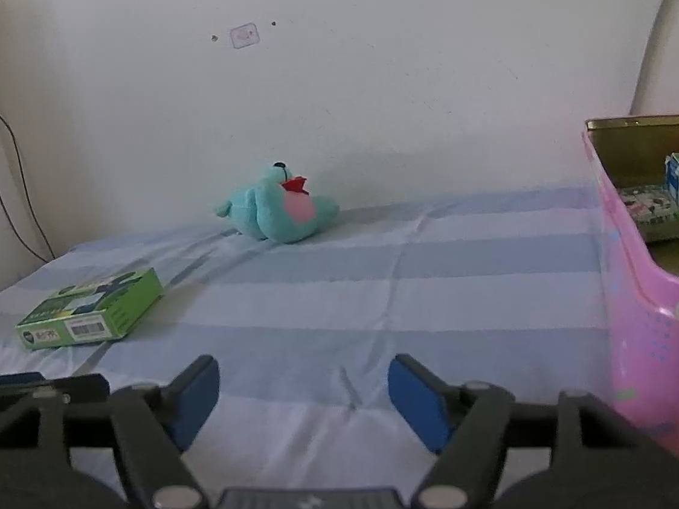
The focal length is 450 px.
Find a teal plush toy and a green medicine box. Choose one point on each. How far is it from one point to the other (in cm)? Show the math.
Teal plush toy: pixel (278, 208), depth ≈ 39.8 cm
Green medicine box: pixel (90, 310), depth ≈ 31.5 cm
Offset in the image plane ≈ 16.3 cm
Depth offset = 39.8 - 31.5 = 8.3 cm
Total distance = √(offset in the image plane² + depth offset²) = √(16.3² + 8.3²) = 18.3 cm
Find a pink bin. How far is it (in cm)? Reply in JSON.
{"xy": [673, 358], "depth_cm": 9.8}
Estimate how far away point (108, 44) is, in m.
0.52
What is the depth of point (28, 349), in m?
0.35
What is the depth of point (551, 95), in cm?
36.1
